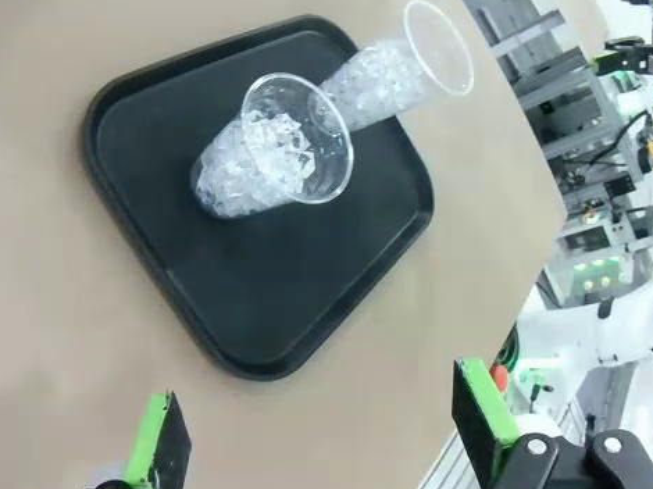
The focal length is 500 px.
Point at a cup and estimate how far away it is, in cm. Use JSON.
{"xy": [284, 152], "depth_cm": 34.9}
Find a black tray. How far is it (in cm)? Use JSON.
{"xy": [261, 285], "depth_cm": 41.0}
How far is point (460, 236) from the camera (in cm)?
61.2
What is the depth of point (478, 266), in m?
0.628
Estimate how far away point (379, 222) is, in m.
0.518
